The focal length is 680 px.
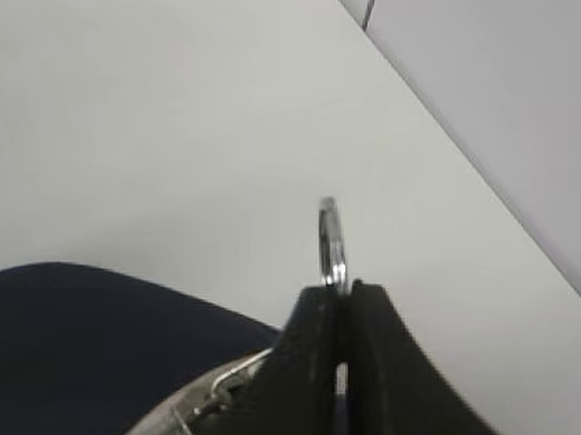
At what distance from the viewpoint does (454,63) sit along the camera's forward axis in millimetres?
428

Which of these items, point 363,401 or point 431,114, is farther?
point 431,114

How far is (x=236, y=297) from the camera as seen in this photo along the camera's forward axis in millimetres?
379

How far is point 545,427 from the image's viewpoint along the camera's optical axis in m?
0.356

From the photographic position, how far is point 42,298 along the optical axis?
0.363m

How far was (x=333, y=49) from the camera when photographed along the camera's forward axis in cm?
48.3

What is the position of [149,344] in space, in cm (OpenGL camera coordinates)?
(-7.1, -6.4, -35.5)

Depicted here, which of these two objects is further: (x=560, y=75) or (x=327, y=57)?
(x=327, y=57)

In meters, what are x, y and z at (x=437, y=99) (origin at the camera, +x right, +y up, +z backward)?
(0.101, 0.081, -0.457)

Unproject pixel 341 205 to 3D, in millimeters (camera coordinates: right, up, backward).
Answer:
(31, 7, -416)

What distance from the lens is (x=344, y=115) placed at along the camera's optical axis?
45.3 centimetres

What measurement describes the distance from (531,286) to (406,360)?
334mm

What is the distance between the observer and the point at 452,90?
1.444 ft

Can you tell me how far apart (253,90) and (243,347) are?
18.1cm

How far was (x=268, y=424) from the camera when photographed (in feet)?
0.256

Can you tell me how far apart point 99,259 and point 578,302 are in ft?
0.907

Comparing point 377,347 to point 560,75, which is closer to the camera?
point 377,347

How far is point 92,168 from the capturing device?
16.33 inches

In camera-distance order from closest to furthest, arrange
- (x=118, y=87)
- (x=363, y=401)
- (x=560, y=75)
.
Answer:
(x=363, y=401), (x=560, y=75), (x=118, y=87)

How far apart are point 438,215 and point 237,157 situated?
0.429 feet

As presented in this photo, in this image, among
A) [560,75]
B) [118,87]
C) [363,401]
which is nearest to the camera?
[363,401]

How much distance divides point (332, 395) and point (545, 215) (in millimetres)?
349

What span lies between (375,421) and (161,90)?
1.303ft
